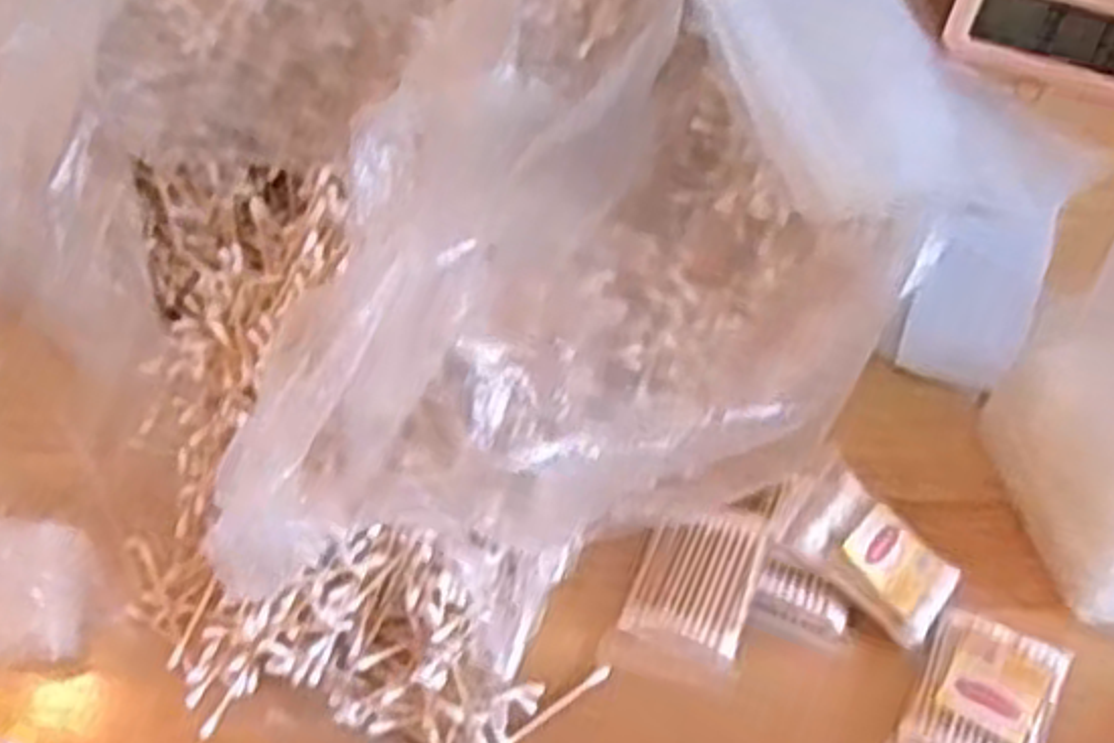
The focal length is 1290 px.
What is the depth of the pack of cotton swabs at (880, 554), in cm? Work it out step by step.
Edges: (791, 487), (948, 605)
Actual size ≈ 9.3 cm
Size in pixels = sqrt((948 - 791)^2 + (605 - 487)^2) = 196 px
Depth = focal length * actual size / size in pixels = 1290 * 9.3 / 196 = 61.2 cm
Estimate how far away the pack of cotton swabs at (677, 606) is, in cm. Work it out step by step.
Edges: (728, 511), (676, 679)
Actual size ≈ 8.3 cm
Size in pixels = sqrt((728 - 676)^2 + (679 - 511)^2) = 176 px
Depth = focal length * actual size / size in pixels = 1290 * 8.3 / 176 = 60.8 cm
